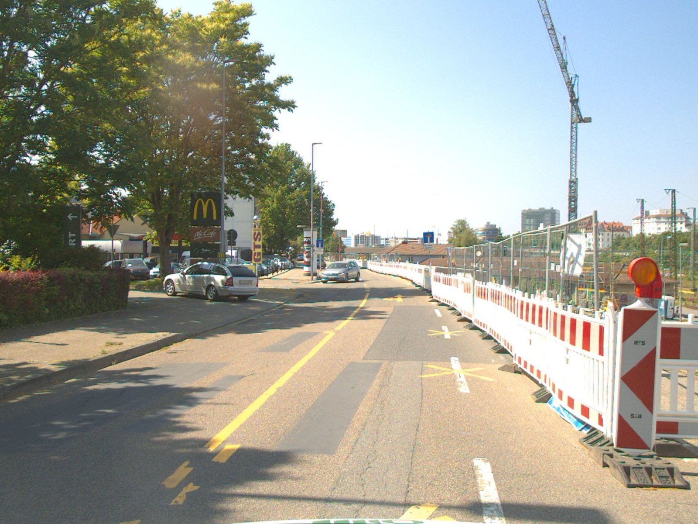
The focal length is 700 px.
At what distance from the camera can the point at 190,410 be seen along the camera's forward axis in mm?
7436

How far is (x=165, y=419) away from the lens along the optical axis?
7076 mm

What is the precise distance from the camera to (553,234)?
34.3 ft

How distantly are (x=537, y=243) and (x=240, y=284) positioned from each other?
15947 mm

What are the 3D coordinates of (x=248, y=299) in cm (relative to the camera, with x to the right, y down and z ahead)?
(-391, 140, 2745)

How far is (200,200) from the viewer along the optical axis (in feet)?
111

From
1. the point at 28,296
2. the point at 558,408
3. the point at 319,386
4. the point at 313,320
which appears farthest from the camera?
the point at 313,320

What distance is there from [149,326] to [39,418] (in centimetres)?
952

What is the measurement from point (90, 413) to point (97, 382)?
7.34 ft

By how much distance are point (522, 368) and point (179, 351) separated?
243 inches

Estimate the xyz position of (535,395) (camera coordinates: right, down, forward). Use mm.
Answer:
(2190, 1490, 8343)

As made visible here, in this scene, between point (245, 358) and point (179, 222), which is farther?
point (179, 222)

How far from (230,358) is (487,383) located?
4440 mm

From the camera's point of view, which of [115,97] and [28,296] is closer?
[28,296]

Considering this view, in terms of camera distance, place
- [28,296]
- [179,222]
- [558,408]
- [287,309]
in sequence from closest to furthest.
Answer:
[558,408]
[28,296]
[287,309]
[179,222]

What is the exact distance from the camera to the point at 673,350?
5.83 metres

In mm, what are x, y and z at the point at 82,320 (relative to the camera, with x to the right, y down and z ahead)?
(-6448, 1357, 16886)

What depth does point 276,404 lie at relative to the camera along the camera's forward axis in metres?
7.72

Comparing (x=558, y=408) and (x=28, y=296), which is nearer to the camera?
(x=558, y=408)

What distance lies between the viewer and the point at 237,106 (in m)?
33.6

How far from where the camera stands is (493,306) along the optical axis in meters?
14.0

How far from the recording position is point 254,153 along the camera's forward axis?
114ft

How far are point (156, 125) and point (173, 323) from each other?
56.7 feet
